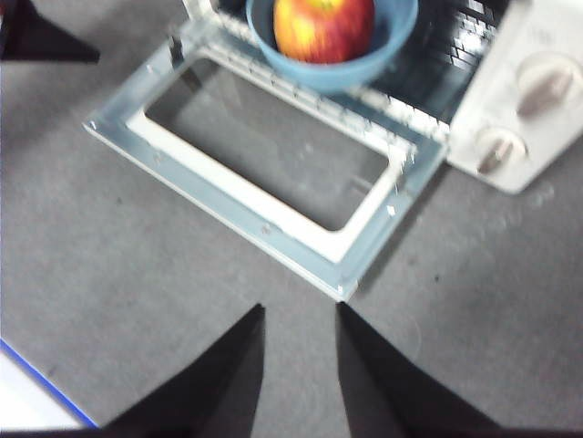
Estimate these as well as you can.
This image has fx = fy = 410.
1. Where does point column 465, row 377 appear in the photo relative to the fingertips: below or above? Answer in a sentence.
In the photo, point column 465, row 377 is below the fingertips.
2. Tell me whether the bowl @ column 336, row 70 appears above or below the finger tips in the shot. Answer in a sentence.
The bowl @ column 336, row 70 appears above the finger tips in the shot.
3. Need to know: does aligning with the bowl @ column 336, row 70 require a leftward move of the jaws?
no
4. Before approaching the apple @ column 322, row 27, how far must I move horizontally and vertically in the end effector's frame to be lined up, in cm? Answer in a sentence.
It's 1.7 centimeters right and 9.2 centimeters up.
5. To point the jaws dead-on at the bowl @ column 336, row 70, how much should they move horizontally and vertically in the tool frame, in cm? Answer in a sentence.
You'd move 2.7 centimeters right and 6.3 centimeters up.
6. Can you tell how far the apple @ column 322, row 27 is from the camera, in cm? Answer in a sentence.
I'd estimate 29.9 centimeters.
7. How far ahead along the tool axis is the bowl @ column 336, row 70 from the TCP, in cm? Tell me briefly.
Around 21.6 centimeters forward.
